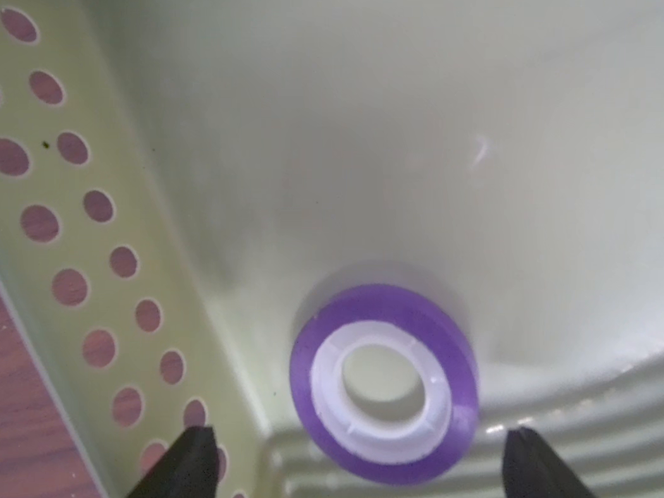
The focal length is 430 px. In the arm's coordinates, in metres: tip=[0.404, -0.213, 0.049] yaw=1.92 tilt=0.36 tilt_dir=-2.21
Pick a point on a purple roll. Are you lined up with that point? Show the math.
Purple roll: pixel (385, 382)
Going straight down, the gripper lands at: (382, 363)
Offset right in the picture ~ 0.001 m
Offset up in the picture ~ -0.006 m
Picture right, in the arm's axes = (cos(yaw), sin(yaw)) = (cos(1.92), sin(1.92)) = (-0.342, 0.940)
Picture up, in the arm's axes = (-sin(yaw), cos(yaw)) = (-0.940, -0.342)
Move = offset right * picture right + offset up * picture up = 0.001 * (-0.342, 0.940) + (-0.006) * (-0.940, -0.342) = (0.005, 0.003) m
Target = tip + move = (0.404, -0.213) + (0.005, 0.003) = (0.409, -0.210) m
Distance to move = sqrt(0.005**2 + 0.003**2) = 0.006 m
Lined up (within 0.02 m)? 0.006 < 0.02, so yes
